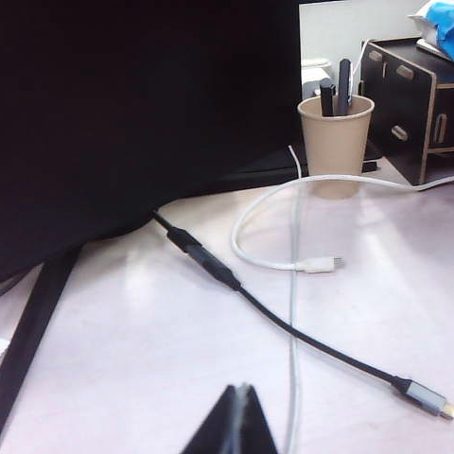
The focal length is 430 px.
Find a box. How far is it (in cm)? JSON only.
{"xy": [439, 125], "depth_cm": 42.3}
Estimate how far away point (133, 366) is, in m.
0.285
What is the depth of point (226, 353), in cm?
28.9
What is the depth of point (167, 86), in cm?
33.0
